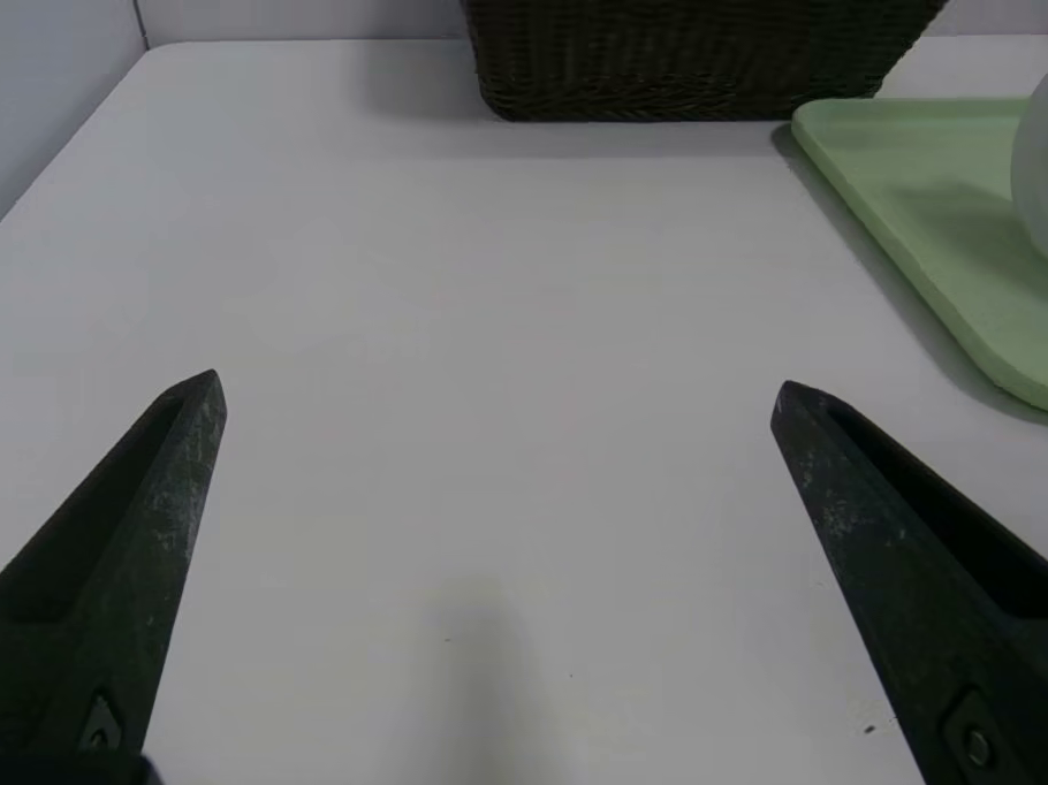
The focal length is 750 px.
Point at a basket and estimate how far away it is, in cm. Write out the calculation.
Position in the image: (582, 59)
Opposite edges: (476, 60), (897, 60)
Span in the image = 897 - 476 = 421 px
True span ≈ 23.9 cm
Distance from the camera = focal length * true span / span in the image = 750 * 23.9 / 421 = 42.6 cm
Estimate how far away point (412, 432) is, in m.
0.259
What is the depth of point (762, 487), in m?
0.238
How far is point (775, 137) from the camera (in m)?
0.430
